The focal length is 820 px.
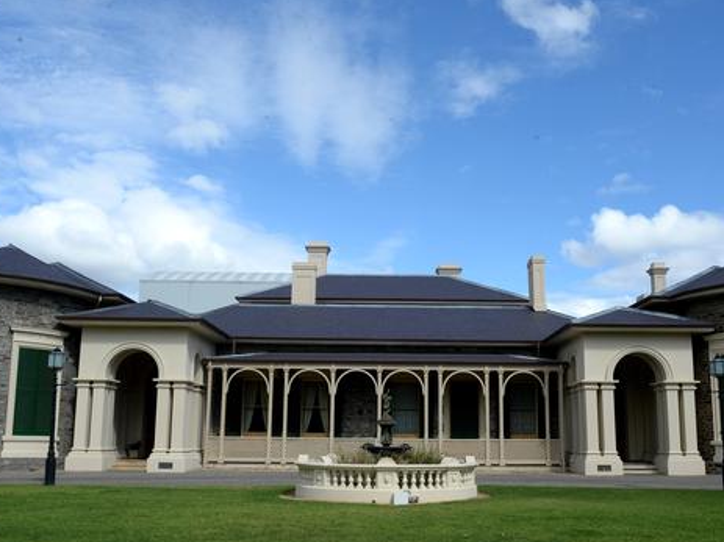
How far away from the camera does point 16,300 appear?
22248 mm

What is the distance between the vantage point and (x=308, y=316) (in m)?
27.4

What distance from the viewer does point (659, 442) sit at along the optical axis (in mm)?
22418

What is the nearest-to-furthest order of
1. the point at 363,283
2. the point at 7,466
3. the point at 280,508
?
the point at 280,508 → the point at 7,466 → the point at 363,283

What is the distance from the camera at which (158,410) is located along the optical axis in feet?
72.8

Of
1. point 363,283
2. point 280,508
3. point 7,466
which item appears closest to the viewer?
point 280,508

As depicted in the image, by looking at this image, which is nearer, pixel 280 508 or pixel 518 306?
pixel 280 508

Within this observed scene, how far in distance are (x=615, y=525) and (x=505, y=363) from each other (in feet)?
43.8

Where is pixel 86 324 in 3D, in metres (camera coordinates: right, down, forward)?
(-7.44, 1.44, 22.29)

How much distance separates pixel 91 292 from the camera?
77.6 feet

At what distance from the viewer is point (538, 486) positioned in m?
17.1

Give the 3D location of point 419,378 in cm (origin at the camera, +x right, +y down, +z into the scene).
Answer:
(166, 310, 2333)

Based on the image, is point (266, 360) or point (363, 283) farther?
point (363, 283)

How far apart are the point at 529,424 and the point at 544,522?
15.0 metres

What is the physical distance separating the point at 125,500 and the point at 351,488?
361cm

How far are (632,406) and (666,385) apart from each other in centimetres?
339

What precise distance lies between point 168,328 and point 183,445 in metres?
3.19

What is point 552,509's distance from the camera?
12027mm

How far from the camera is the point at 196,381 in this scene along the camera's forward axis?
2313 cm

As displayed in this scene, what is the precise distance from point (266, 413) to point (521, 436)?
312 inches

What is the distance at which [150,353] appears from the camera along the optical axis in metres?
22.3

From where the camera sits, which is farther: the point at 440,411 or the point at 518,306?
the point at 518,306

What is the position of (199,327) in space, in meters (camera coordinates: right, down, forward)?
(-4.50, 1.56, 22.70)
